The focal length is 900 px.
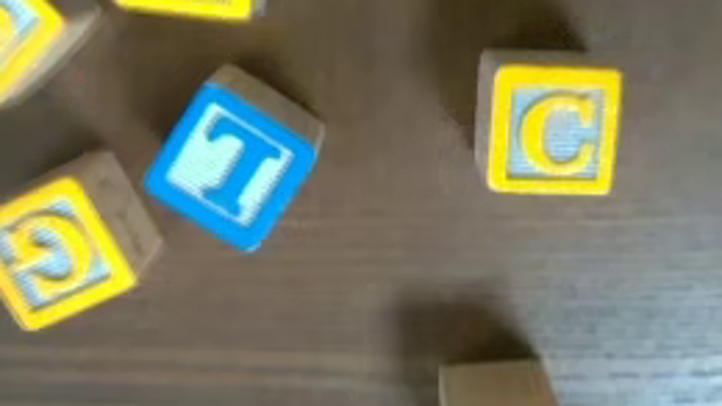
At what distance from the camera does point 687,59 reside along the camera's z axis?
23.4 cm

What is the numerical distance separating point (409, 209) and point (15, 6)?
0.360 feet

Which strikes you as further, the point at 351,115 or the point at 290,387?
the point at 290,387

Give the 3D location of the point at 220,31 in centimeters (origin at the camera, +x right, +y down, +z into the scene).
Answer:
(-3.5, -4.4, 23.4)

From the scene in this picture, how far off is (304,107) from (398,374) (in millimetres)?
82

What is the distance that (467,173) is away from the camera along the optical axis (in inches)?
9.60

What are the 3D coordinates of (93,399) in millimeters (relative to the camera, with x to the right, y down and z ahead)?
(-75, 55, 265)

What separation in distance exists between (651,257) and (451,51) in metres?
0.082

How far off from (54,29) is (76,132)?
4.4 cm

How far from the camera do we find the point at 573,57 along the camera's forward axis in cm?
22.9

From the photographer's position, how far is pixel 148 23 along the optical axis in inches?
9.20

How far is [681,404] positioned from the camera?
264mm

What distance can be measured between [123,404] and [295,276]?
2.48 inches

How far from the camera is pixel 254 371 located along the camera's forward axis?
0.859 ft

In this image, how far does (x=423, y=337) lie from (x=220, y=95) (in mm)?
94

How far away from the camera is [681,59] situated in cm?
23.4

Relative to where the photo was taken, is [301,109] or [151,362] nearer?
[301,109]

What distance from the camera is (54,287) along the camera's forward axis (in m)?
0.223

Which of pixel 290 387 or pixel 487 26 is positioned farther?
pixel 290 387

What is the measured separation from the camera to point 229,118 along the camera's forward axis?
210mm

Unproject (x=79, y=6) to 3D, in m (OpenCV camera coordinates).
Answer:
(-0.067, -0.047, 0.219)
